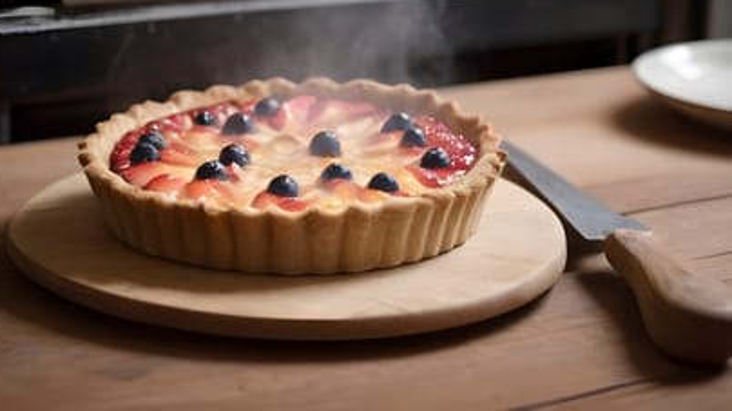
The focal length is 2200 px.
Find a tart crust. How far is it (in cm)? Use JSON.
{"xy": [285, 227], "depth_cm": 116.1}
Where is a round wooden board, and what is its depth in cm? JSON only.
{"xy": [274, 299], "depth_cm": 115.0}
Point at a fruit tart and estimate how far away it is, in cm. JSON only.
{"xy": [292, 176], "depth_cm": 124.4}
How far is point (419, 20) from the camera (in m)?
1.62
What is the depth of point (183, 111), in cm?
136.9
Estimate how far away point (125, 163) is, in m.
1.26
